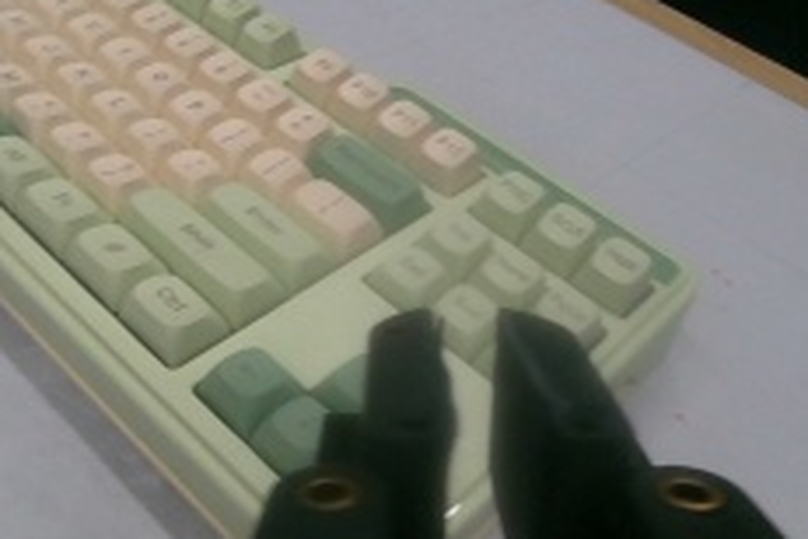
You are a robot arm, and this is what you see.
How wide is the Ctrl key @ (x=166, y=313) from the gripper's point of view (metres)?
0.022 m
